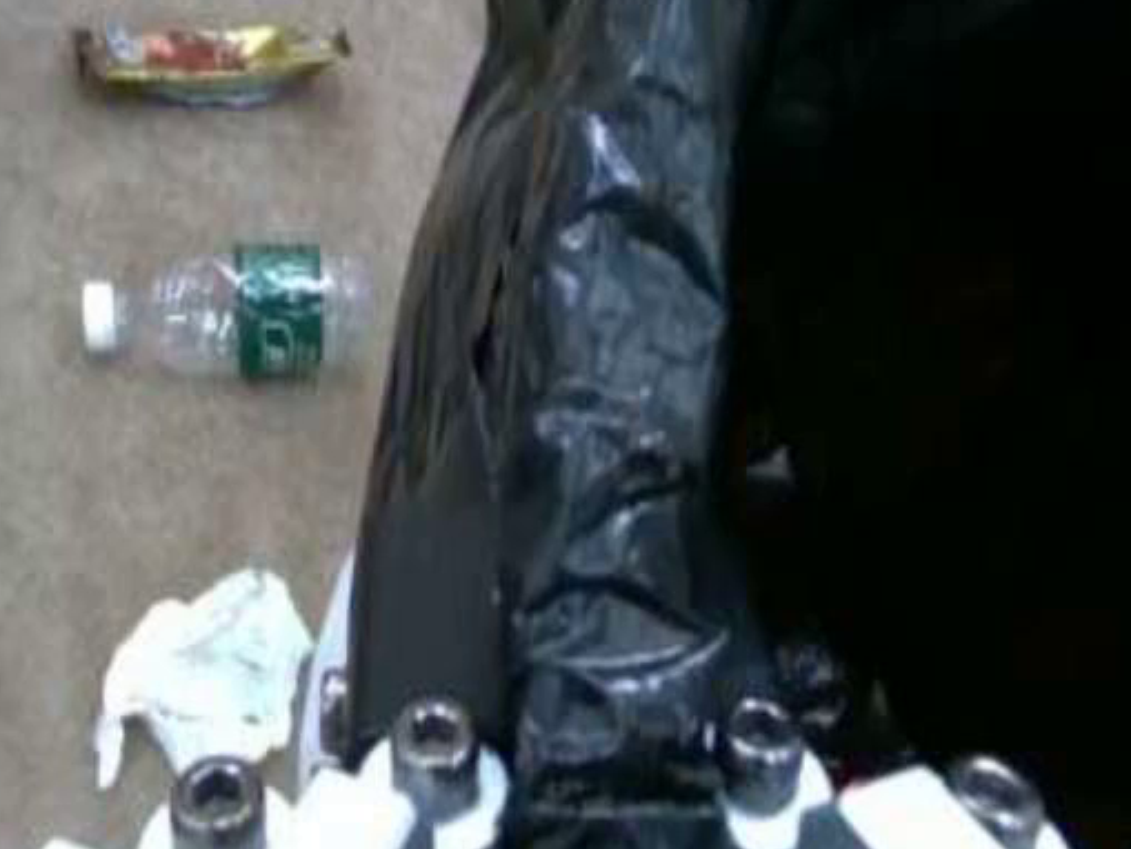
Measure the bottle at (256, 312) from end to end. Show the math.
True span ≈ 17.3 cm
Edges: (83, 312), (367, 312)
Span in pixels = 367 - 83 = 284 px
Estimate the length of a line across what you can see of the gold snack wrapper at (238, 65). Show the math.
True span ≈ 18.1 cm
Edges: (78, 65), (329, 65)
Span in pixels = 329 - 78 = 251 px
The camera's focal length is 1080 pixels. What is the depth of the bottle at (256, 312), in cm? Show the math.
Depth = focal length · true span / span in pixels = 1080 · 17.3 / 284 = 65.8 cm
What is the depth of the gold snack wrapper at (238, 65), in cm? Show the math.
Depth = focal length · true span / span in pixels = 1080 · 18.1 / 251 = 77.9 cm
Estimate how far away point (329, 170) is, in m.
0.796
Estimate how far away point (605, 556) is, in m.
0.101
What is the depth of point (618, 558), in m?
0.101
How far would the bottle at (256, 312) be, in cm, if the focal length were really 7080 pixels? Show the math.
Depth = focal length · true span / span in pixels = 7080 · 17.3 / 284 = 431.3 cm
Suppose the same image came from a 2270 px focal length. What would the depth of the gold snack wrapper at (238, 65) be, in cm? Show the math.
Depth = focal length · true span / span in pixels = 2270 · 18.1 / 251 = 163.7 cm
